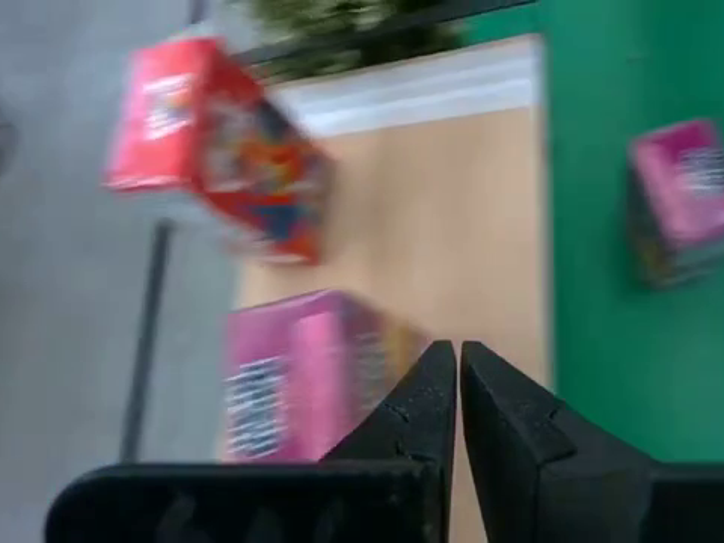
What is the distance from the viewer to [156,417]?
4.999 feet

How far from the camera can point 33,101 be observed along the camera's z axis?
216.1 centimetres

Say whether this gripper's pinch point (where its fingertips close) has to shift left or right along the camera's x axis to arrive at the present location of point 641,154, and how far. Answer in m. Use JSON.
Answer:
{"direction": "right", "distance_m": 0.141}

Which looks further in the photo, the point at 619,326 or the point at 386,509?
the point at 619,326

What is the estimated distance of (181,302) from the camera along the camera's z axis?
62.66 inches

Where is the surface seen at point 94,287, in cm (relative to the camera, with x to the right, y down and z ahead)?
(-90.6, 5.5, 176.0)

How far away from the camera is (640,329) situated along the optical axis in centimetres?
35.0

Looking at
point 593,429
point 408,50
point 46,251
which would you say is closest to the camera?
point 593,429

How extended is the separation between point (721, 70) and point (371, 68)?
0.948 feet

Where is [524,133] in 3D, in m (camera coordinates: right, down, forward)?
(0.093, -0.079, 0.272)

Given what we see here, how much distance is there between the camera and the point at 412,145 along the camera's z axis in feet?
0.99

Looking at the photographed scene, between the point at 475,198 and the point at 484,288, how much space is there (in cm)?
5.3

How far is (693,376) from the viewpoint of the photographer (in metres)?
0.33

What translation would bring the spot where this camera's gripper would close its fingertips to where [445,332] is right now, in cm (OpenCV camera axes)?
(2.4, 1.3, 15.6)

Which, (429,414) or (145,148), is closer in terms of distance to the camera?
(429,414)

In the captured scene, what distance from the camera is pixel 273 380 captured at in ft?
0.52

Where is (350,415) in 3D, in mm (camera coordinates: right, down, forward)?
(-3, 46, 158)

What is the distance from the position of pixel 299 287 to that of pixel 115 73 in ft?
6.80

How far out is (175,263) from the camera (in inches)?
64.59

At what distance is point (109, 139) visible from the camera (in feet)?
6.29

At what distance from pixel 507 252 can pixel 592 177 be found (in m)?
0.19

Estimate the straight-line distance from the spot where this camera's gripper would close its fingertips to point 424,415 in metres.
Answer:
0.04

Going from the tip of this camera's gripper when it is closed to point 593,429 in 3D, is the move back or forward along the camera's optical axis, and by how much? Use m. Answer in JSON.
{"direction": "back", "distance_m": 0.044}

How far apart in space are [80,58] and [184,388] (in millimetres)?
1491

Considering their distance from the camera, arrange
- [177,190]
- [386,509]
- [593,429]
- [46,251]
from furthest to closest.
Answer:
[46,251]
[177,190]
[593,429]
[386,509]

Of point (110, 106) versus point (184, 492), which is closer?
point (184, 492)

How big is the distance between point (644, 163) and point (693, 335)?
0.15 meters
